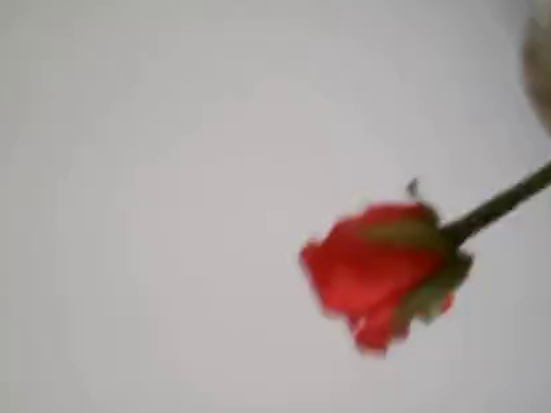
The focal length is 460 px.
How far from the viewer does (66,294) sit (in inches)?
11.68

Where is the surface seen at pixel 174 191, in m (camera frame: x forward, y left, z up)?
(0.312, 0.067, 0.010)

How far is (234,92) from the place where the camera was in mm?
323

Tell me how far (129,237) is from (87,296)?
0.05 metres

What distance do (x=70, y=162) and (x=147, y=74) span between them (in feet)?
0.25

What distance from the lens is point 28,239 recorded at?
29.7 cm

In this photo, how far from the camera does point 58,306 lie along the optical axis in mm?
296

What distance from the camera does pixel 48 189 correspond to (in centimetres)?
30.1

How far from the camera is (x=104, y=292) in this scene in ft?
0.98

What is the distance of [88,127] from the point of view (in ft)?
1.01

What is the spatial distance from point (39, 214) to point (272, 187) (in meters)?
0.15

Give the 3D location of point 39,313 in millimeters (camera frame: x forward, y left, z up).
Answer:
(294, 153, -69)

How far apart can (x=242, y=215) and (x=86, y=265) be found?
4.24 inches

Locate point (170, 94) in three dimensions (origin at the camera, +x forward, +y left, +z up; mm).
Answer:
(317, 69, 73)

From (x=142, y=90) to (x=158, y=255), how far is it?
10.9cm

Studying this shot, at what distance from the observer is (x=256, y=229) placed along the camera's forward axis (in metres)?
0.32

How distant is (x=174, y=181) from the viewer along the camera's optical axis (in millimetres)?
312

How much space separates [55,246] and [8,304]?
0.05m
